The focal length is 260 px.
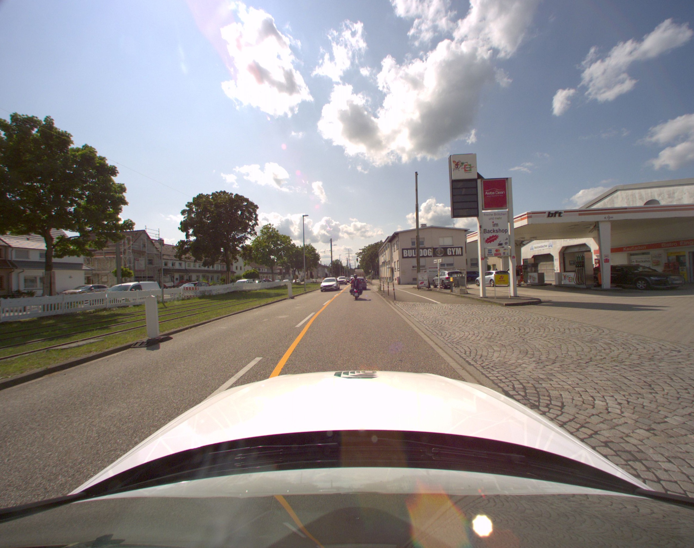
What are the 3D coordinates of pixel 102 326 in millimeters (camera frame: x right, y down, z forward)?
(-9254, 1980, 9655)

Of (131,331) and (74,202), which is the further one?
(74,202)

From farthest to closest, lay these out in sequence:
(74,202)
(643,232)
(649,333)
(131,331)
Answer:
(643,232) > (74,202) > (131,331) > (649,333)

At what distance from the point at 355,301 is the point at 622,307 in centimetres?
1110

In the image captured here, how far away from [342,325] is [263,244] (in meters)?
41.7

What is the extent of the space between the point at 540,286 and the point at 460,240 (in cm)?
1816

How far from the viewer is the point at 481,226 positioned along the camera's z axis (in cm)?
1312

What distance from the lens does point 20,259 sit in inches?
1004

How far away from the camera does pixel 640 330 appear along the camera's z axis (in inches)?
226

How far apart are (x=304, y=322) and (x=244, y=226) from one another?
25.7 meters

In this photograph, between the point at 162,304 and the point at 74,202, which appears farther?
the point at 162,304

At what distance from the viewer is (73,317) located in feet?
40.6

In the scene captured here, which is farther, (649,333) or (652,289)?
(652,289)

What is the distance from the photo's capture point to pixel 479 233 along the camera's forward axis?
13169 mm

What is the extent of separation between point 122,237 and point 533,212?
85.0 ft

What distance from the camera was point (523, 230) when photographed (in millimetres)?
19201

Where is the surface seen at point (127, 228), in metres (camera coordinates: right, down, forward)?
(-14.35, -2.81, 16.63)

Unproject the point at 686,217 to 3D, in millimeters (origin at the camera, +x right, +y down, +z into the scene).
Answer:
(21144, -3439, 16416)

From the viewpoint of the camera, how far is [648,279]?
1500 centimetres

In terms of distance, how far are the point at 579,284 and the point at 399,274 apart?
2261 cm

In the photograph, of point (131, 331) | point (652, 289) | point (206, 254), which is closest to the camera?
point (131, 331)

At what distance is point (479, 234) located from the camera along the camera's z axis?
43.2 feet

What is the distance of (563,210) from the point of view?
1579cm
